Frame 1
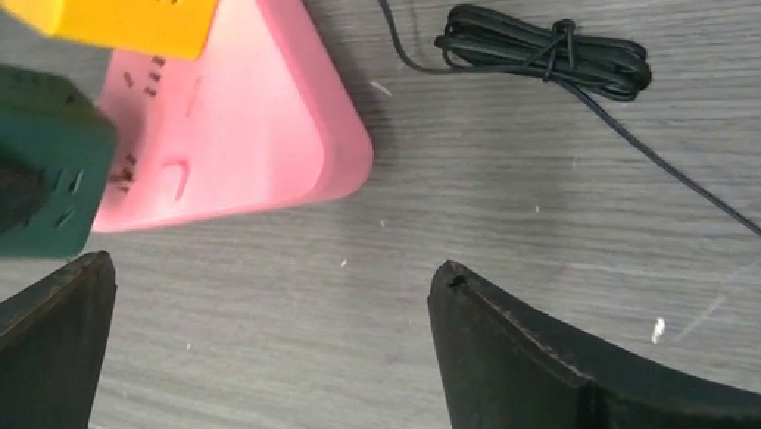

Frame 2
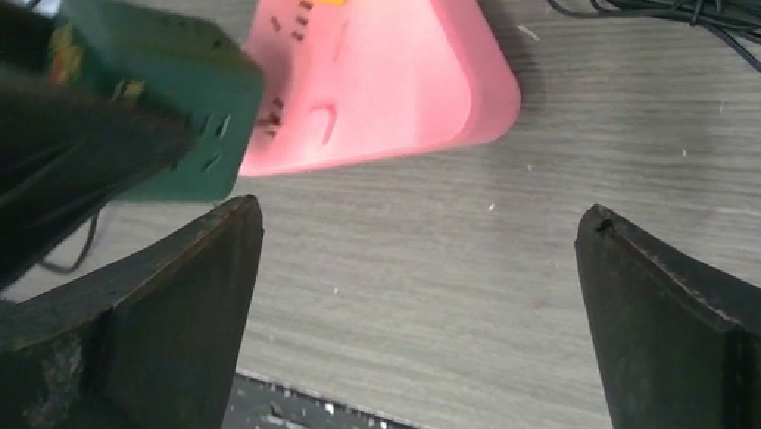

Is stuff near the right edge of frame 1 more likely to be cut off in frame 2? Yes
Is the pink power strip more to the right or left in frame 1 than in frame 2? Left
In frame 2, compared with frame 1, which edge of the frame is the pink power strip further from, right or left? Left
